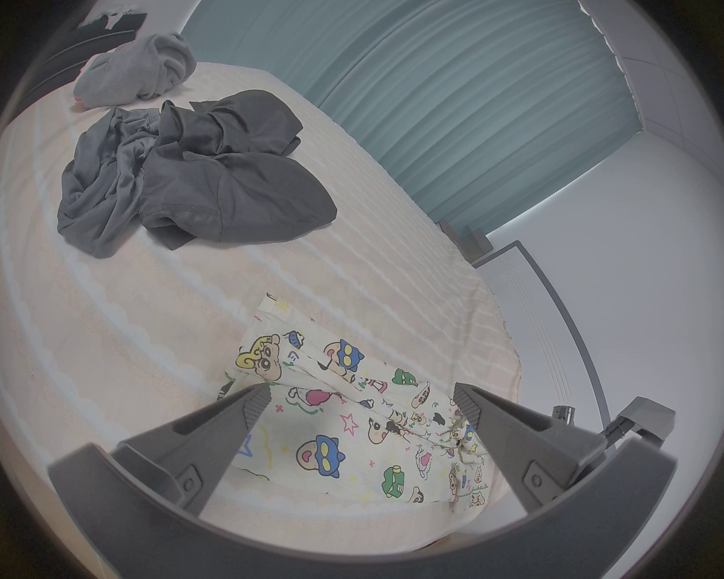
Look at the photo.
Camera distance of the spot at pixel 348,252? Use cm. 36.8 centimetres
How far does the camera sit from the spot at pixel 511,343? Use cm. 74.8 centimetres
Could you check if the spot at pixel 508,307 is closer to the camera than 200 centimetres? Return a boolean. True
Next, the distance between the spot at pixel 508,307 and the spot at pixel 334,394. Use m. 1.267 metres
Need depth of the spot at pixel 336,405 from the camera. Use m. 0.196 metres
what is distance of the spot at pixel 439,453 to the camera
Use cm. 24.6 centimetres
